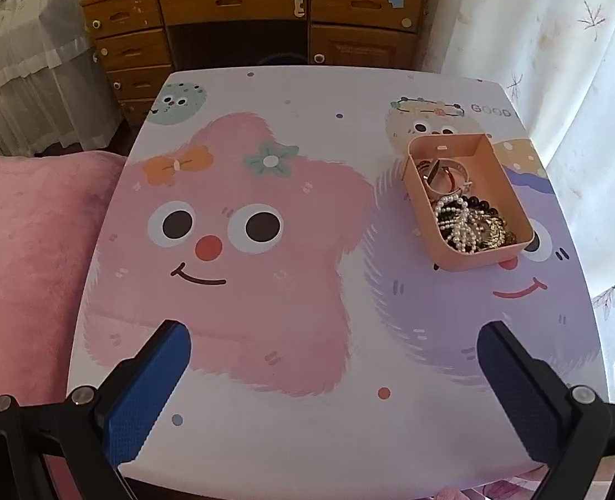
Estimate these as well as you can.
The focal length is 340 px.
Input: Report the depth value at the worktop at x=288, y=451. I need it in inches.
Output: 11.8
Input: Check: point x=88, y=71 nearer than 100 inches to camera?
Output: Yep
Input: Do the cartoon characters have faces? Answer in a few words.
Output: Yes, they have faces
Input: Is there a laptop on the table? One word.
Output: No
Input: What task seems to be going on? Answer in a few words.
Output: Handling or sorting jewelry
